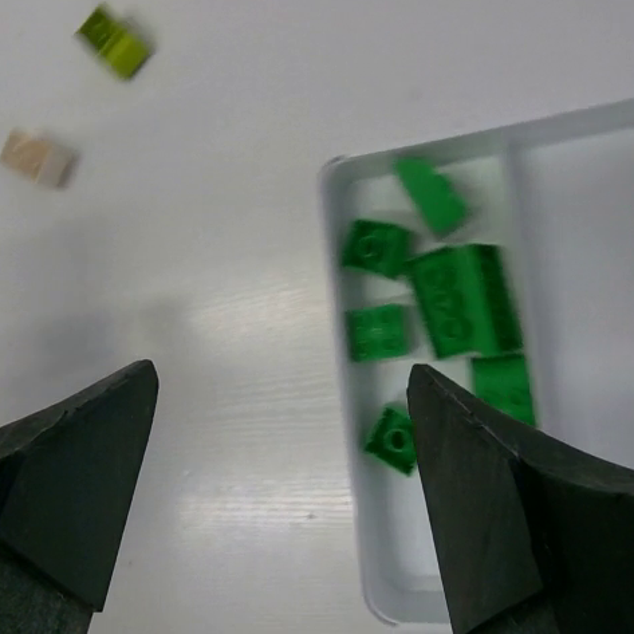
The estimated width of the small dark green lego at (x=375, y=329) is 36mm.
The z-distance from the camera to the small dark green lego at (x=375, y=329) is 309mm.
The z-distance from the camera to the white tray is 298mm.
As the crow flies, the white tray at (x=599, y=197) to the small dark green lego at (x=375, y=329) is 148mm.
